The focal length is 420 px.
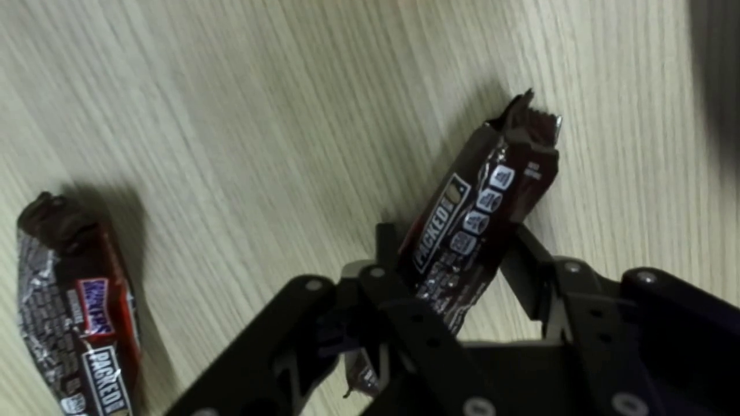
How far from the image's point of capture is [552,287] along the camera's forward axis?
11.9 cm

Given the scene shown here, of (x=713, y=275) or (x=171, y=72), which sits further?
(x=713, y=275)

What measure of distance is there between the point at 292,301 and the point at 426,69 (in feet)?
0.30

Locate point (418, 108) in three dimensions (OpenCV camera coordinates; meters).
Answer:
(0.016, -0.035, 0.154)

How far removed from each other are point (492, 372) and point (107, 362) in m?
0.16

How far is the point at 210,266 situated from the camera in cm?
17.8

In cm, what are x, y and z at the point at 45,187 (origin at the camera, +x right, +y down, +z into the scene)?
(-12.8, -0.6, 16.4)

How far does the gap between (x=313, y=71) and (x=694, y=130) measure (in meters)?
0.14

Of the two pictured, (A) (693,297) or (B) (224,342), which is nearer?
(A) (693,297)

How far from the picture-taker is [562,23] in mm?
145

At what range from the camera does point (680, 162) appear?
16.3 cm

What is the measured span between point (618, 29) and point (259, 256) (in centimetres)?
15.9

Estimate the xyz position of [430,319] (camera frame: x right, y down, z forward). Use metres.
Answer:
(0.013, 0.026, 0.093)

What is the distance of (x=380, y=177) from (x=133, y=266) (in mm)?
111

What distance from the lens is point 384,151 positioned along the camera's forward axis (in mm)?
160

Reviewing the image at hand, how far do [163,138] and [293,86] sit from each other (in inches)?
2.10

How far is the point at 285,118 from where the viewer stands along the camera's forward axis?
155mm

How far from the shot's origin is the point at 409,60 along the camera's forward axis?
14.8 cm

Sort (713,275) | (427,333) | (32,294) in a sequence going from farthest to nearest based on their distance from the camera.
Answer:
(713,275)
(32,294)
(427,333)

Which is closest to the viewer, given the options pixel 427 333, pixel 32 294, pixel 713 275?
pixel 427 333

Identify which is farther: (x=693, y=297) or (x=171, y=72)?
(x=171, y=72)

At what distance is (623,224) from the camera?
0.17m

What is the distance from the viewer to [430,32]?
14.5cm
